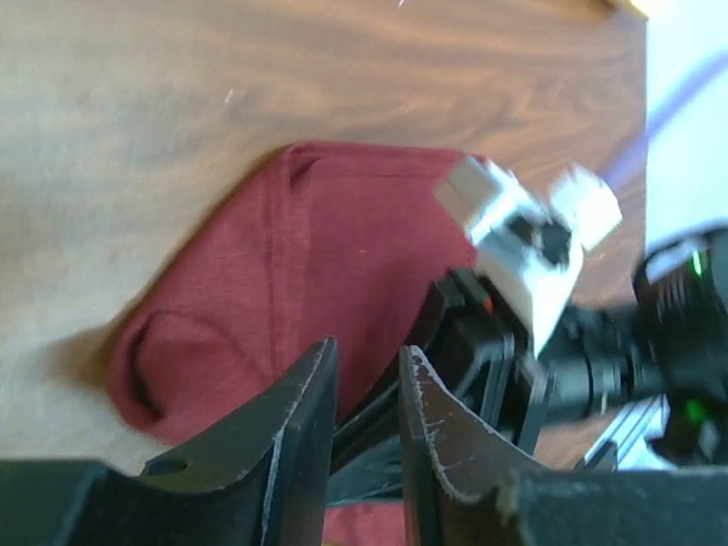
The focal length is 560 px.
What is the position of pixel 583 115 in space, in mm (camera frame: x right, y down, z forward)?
(208, -149, 513)

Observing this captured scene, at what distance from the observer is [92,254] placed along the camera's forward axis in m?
0.209

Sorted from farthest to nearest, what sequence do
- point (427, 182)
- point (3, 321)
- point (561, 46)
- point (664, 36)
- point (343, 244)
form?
1. point (664, 36)
2. point (561, 46)
3. point (427, 182)
4. point (343, 244)
5. point (3, 321)

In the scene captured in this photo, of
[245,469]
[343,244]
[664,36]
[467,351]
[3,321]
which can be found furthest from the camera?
[664,36]

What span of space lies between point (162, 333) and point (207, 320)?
0.023 m

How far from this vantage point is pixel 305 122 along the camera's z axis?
10.79 inches

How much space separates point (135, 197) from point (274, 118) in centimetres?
7.6

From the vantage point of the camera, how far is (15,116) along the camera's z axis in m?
0.187

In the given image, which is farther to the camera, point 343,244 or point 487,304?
point 343,244

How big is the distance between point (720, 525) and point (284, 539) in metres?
0.072

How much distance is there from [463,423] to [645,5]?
571 mm

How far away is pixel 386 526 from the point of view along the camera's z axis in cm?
33.9

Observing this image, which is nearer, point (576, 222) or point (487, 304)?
point (576, 222)

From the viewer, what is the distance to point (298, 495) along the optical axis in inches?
4.00

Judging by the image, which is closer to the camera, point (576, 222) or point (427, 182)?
point (576, 222)

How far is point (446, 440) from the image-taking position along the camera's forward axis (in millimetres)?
84

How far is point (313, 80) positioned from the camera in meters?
0.275

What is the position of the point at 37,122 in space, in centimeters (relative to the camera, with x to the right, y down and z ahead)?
(-11.0, -5.1, 19.2)

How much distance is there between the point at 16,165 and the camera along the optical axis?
0.189 metres

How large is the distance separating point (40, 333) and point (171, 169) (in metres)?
0.077

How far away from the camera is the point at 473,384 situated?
0.233 metres

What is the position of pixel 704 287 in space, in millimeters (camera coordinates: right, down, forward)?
(134, 6, 211)

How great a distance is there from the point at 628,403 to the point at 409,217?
0.159 meters
